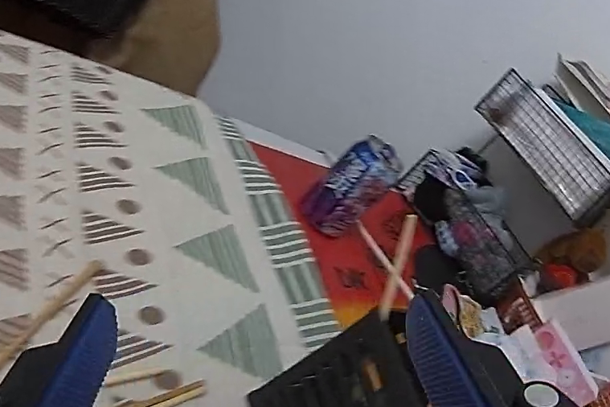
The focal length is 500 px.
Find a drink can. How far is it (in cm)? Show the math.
Location: (369, 166)
Endpoints: (313, 225), (391, 147)
Span in pixels = √((391 - 313)² + (225 - 147)²) = 110 px
Physical span ≈ 12.1 cm
Depth = focal length · physical span / span in pixels = 500 · 12.1 / 110 = 55.0 cm
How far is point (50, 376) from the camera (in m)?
0.080
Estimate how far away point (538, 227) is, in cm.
75.8
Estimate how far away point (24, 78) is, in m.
0.394
